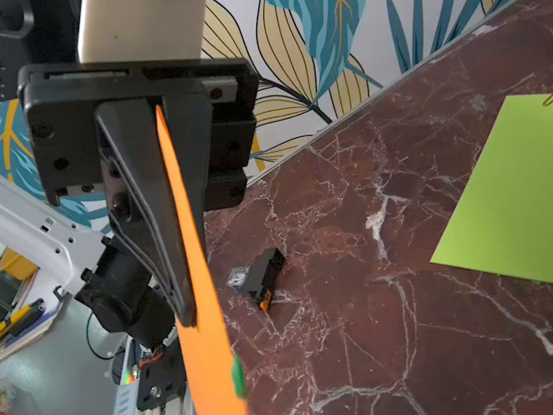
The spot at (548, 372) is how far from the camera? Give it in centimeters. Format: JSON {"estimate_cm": 29.2}
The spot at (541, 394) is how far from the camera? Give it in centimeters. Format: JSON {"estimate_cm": 28.5}
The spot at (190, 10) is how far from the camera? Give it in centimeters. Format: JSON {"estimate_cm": 14.5}
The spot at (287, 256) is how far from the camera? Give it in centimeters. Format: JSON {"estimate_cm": 50.6}
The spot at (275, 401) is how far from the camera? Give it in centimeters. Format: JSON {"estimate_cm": 37.5}
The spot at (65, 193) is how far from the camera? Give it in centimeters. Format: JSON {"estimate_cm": 17.5}
